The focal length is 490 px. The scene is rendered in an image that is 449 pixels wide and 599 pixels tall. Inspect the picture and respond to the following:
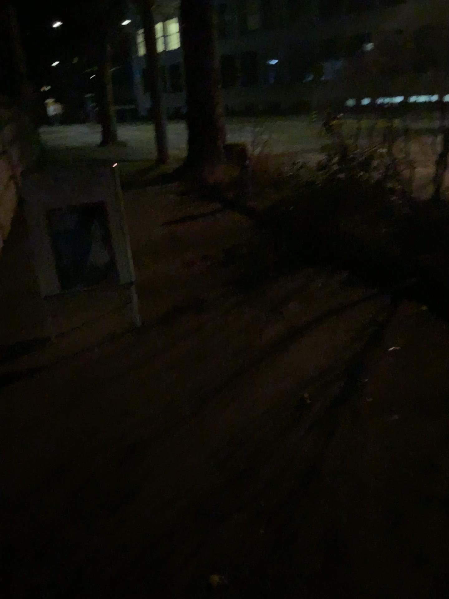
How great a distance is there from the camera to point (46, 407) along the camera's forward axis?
8.88 ft

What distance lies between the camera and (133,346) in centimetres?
338

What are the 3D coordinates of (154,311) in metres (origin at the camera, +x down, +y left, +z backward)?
(0.15, 0.55, -3.97)

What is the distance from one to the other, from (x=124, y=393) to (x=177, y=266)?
7.74 ft

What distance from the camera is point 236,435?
2.34 metres

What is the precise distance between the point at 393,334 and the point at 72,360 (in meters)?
2.10

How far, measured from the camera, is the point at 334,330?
11.1 ft

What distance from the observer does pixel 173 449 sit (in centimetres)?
227

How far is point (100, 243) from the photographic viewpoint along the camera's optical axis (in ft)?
11.6

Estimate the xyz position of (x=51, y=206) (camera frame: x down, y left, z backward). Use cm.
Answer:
(-60, 119, -342)

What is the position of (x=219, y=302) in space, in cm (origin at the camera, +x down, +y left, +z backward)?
(7, 3, -406)

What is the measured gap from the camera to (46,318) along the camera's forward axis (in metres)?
3.95

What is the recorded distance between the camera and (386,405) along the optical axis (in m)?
2.47

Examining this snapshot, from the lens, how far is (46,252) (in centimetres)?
342

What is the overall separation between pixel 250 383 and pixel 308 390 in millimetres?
331
